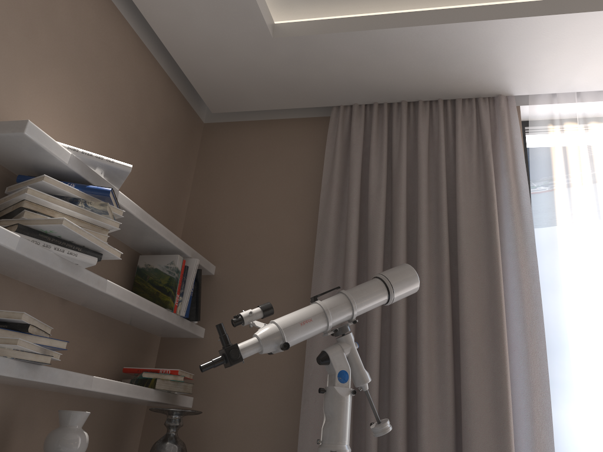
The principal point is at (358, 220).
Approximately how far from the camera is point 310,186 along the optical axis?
2819mm

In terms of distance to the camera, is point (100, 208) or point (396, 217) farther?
point (396, 217)

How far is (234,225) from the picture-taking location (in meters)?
2.80

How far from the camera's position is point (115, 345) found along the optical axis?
2247mm

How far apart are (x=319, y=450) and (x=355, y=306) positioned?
0.46 meters

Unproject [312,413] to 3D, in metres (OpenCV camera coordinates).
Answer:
(-0.20, 0.83, 2.22)

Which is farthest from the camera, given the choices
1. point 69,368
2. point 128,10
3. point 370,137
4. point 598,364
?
point 370,137

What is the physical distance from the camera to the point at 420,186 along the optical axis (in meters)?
2.54

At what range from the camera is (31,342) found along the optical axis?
1.46 metres

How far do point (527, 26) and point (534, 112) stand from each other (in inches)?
21.3

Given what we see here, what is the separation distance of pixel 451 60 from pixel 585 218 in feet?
3.21

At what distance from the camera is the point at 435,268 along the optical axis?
240 centimetres

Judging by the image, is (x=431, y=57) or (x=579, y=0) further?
(x=431, y=57)

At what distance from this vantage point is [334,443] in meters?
1.56

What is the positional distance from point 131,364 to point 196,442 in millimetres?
467

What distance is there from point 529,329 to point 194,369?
1573 millimetres

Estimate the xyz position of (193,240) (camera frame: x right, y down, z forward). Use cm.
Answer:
(-89, 11, 280)

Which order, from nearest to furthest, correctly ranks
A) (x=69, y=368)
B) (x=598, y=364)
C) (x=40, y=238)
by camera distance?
(x=40, y=238), (x=69, y=368), (x=598, y=364)

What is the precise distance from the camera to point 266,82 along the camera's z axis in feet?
8.97

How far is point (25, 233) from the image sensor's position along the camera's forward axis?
155 cm

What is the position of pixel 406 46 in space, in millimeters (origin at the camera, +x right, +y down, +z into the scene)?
(228, -820, 2440)

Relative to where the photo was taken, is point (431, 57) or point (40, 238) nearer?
point (40, 238)

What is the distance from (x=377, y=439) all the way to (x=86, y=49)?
1991mm
